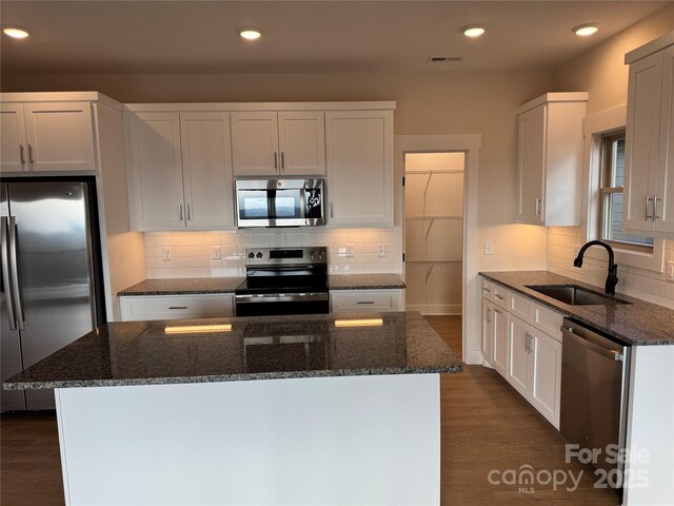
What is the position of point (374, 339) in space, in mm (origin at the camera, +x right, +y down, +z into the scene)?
(164, 381, 1854)

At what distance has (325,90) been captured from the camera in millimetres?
3662

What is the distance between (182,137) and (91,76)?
1.04 metres

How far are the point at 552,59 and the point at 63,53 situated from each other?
3726mm

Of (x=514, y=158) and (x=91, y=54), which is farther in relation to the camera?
(x=514, y=158)

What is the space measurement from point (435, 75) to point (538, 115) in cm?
93

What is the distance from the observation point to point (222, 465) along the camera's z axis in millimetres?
1676

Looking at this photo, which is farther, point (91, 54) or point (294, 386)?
point (91, 54)

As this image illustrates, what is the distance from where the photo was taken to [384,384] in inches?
65.8

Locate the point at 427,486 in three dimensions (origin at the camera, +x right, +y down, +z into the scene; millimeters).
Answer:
(365, 945, 1712)

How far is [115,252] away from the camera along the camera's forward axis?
3236mm

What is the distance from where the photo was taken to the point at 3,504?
223cm

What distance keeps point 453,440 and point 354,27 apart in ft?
8.88

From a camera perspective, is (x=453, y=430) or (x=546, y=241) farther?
(x=546, y=241)

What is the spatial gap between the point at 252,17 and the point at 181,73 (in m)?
1.33

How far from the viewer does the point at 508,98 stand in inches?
146

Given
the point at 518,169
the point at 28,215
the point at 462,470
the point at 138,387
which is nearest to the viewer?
the point at 138,387

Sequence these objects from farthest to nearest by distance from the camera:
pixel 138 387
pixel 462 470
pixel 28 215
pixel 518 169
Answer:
1. pixel 518 169
2. pixel 28 215
3. pixel 462 470
4. pixel 138 387

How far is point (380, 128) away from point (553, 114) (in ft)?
4.30

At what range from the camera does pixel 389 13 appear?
98.2 inches

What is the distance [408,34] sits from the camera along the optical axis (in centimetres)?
281

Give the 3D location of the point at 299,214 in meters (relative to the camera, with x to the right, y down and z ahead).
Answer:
(-0.30, -0.31, 3.41)

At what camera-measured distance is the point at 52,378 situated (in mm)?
1509
